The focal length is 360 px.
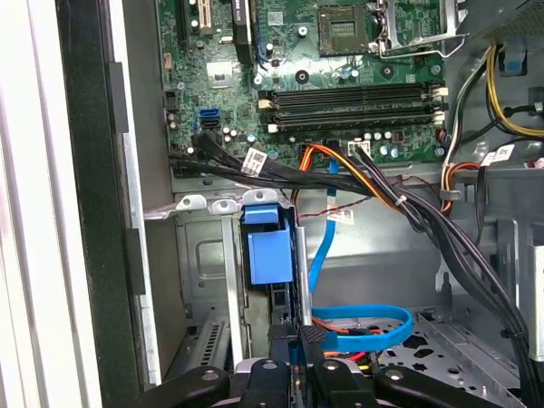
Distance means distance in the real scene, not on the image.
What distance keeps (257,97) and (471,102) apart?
196 mm

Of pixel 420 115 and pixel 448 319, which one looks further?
pixel 448 319

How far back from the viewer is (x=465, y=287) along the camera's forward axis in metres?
0.225

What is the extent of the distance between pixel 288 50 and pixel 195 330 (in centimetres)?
26.9

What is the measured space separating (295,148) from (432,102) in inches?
4.93

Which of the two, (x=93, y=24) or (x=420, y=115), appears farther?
(x=420, y=115)

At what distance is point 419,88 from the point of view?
1.019 feet

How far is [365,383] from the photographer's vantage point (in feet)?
0.358

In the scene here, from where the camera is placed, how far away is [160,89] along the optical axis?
301 mm

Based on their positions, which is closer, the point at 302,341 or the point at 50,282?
the point at 302,341

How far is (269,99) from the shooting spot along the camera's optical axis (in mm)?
299

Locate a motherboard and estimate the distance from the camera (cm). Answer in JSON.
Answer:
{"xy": [345, 82], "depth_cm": 31.7}

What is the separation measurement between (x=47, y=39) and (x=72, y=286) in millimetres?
231

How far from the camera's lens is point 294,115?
309mm

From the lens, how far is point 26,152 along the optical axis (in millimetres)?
331

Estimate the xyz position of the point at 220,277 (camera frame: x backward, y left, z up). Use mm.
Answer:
(-339, 48, -70)

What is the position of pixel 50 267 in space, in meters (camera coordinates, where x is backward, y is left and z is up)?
(-0.339, 0.211, -0.060)

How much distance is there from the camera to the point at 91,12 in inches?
6.11

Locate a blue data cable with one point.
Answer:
[373, 343]
